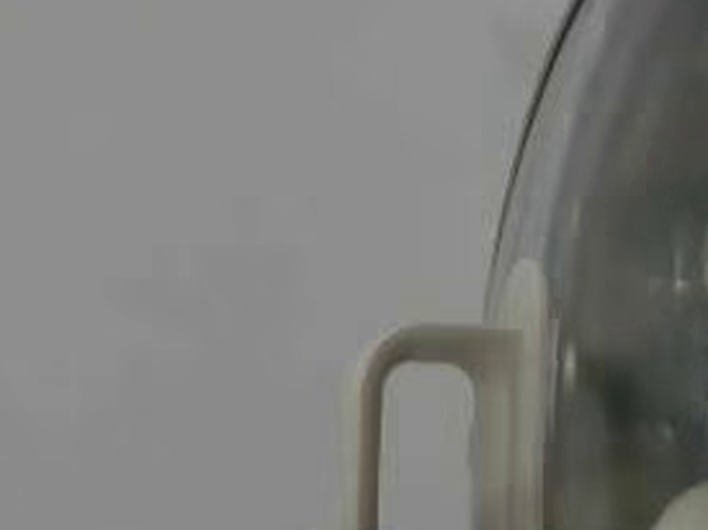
which farther the spot at pixel [359, 14] vs the spot at pixel [199, 423] = the spot at pixel [359, 14]
depth gap the spot at pixel [111, 55] vs the spot at pixel [302, 384] = 9.8 centimetres
the spot at pixel [140, 515] or the spot at pixel [245, 163] in front = the spot at pixel [140, 515]
camera depth of the spot at pixel [11, 75] = 62.2 centimetres
Euclidean the spot at pixel [245, 163]–the spot at pixel [359, 14] = 15.3 centimetres
distance between the spot at pixel [111, 55] and the spot at pixel [302, 384] = 29.2 centimetres
measured distance the spot at pixel [140, 515] to the spot at pixel [199, 423] = 6.7 centimetres
